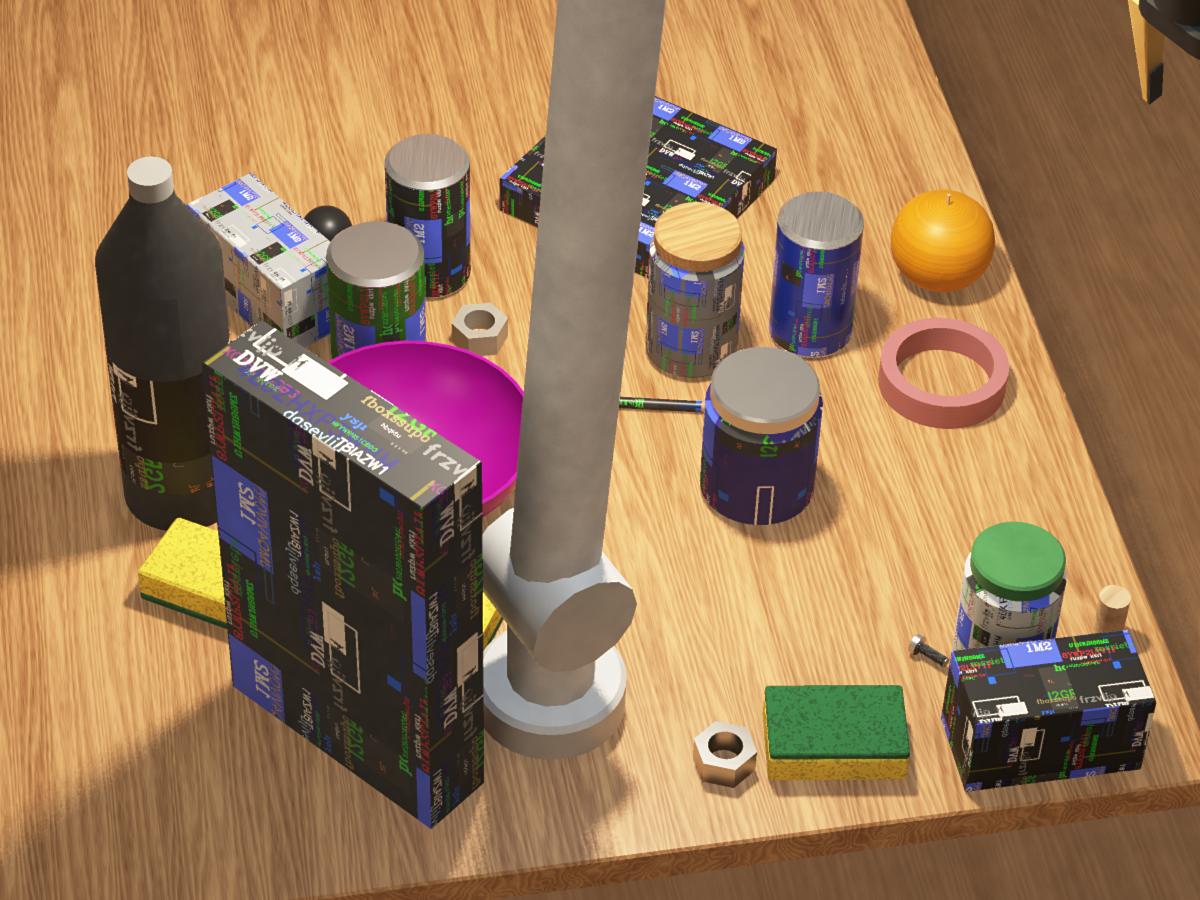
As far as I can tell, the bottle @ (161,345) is 7.0 ft from the camera.
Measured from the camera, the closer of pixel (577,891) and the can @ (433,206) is the can @ (433,206).
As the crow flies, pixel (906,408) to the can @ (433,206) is 1.3 ft.
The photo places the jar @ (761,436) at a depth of 7.3 ft.
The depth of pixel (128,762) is 7.0 ft.
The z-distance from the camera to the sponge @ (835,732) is 7.0 ft.
